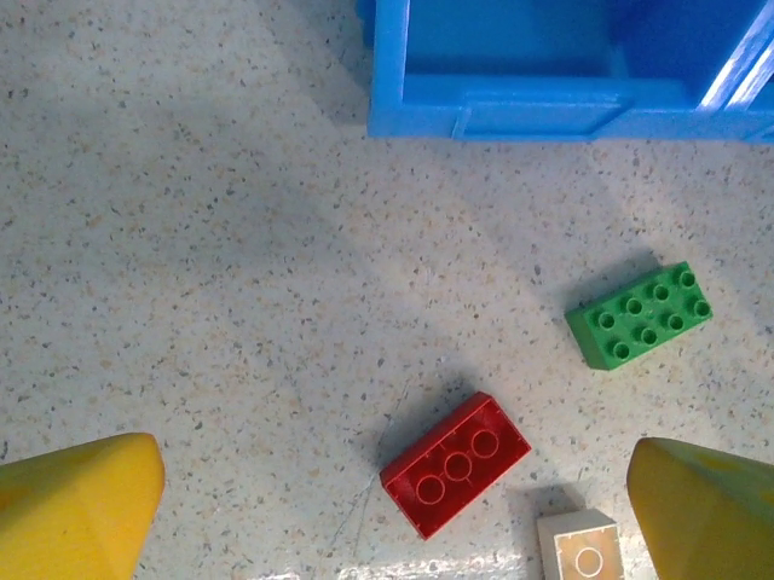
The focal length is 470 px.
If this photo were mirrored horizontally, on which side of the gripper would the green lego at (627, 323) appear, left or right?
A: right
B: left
B
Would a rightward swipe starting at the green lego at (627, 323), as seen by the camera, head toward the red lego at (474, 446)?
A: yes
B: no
B
